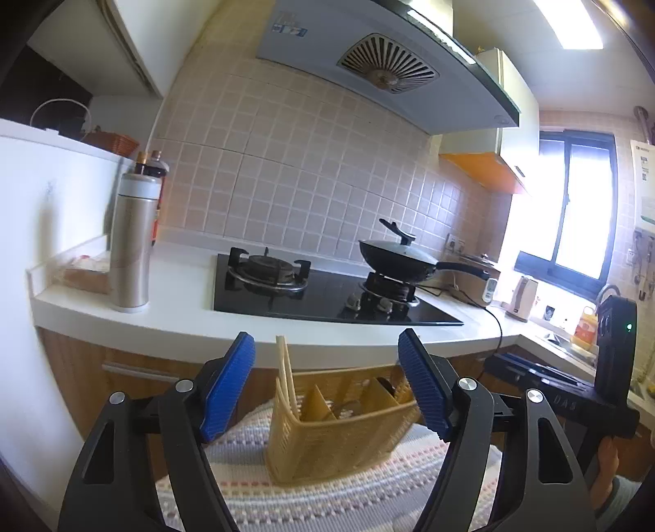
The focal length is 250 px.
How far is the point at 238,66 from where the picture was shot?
2.141 feet

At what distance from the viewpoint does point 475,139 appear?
0.894m

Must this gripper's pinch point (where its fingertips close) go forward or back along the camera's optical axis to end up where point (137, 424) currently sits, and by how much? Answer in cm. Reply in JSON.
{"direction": "back", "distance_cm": 7.1}

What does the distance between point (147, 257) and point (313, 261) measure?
2.345 feet

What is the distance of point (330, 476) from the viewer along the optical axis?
9.50 inches

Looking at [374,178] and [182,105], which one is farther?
[374,178]

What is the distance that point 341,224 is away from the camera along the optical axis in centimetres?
101.1

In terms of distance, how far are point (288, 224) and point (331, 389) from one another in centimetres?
73.9

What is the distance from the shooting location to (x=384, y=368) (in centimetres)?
30.0

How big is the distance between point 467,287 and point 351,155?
2.752 feet

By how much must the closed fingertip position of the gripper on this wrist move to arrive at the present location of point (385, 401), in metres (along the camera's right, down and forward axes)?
(0.072, 0.127, 0.149)

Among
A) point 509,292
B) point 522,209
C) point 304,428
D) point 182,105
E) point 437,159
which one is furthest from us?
point 509,292

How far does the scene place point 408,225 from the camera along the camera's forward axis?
1.144 m

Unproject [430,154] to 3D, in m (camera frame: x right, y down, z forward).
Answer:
(0.513, -0.584, 1.079)

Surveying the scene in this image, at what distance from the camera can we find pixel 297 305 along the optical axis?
1.729ft

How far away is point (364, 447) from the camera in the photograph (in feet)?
0.776

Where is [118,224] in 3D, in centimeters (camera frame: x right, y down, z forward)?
(-28.9, -6.6, 25.4)

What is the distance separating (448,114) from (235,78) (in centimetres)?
85.3

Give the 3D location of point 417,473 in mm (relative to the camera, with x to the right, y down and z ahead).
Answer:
(134, 300, 266)

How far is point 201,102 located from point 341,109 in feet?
1.775

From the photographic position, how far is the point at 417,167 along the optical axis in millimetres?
1074

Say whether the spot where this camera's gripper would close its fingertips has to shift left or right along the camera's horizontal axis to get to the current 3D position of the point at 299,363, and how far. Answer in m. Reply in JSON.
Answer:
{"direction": "left", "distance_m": 0.045}

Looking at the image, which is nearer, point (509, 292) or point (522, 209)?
point (522, 209)

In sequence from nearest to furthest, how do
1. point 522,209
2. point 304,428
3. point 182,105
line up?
point 304,428 < point 182,105 < point 522,209

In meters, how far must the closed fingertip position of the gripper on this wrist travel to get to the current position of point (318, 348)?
0.280

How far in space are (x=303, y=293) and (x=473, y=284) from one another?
0.930m
